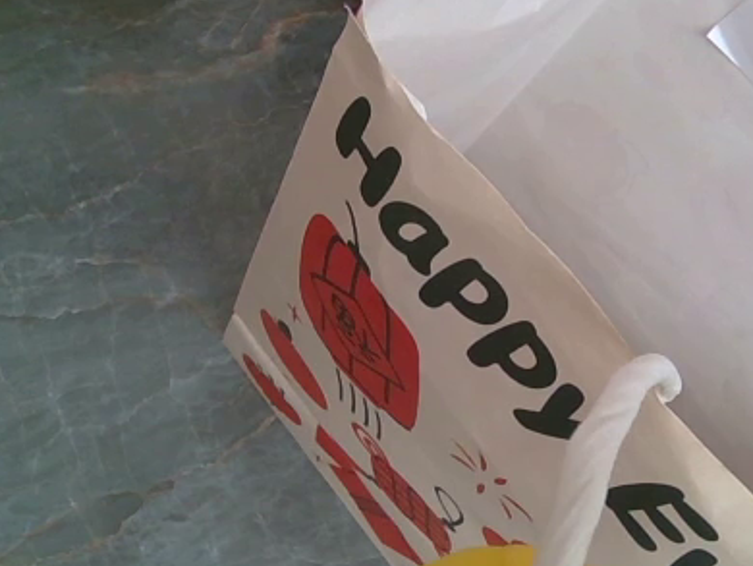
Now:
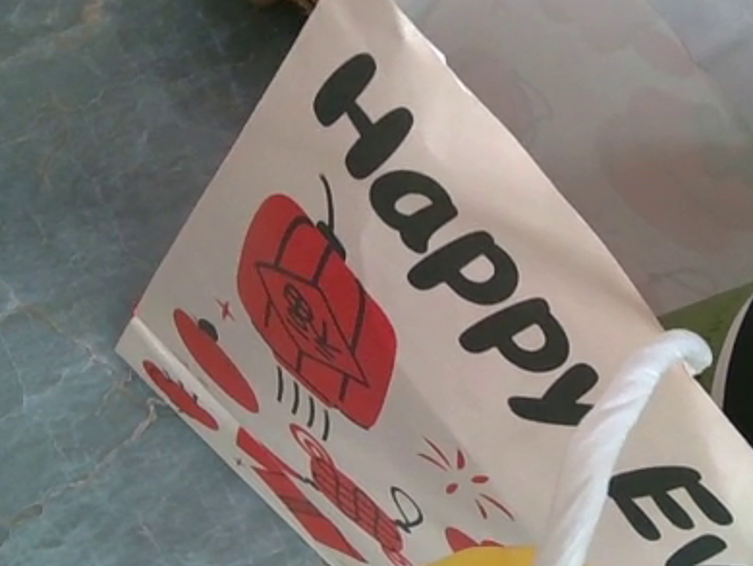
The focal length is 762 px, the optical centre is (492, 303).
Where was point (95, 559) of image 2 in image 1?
[213, 538]
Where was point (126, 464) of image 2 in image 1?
[250, 454]
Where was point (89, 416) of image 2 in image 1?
[224, 405]
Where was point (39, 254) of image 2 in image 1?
[199, 252]
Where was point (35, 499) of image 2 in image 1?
[169, 474]
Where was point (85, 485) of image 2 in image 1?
[213, 468]
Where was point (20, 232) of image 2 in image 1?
[185, 231]
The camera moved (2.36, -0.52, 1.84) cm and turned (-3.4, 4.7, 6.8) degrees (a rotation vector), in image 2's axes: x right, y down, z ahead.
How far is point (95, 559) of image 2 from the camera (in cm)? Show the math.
In image 1: (213, 538)
Lens distortion: small
Corrected for the turn = (213, 538) rotated by (3.4, -4.7, -6.8) degrees = (174, 531)
Parallax in x = 174 - 95 = 79 px
Pixels from centre = 174 - 492 = -318 px
Depth = (focal length · move right - pixels from centre · move ahead) / parallax = (762 · 2.36 - (-318) · 1.84) / 79 = (1798.32 - (-585.12)) / 79 = 2383.44 / 79 = 30.2 cm
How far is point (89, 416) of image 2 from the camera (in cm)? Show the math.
In image 1: (224, 405)
Lens distortion: small
Corrected for the turn = (224, 405) rotated by (3.4, -4.7, -6.8) degrees = (166, 397)
Parallax in x = 166 - 89 = 77 px
Pixels from centre = 166 - 492 = -326 px
Depth = (focal length · move right - pixels from centre · move ahead) / parallax = (762 · 2.36 - (-326) · 1.84) / 77 = (1798.32 - (-599.84)) / 77 = 2398.16 / 77 = 31.1 cm
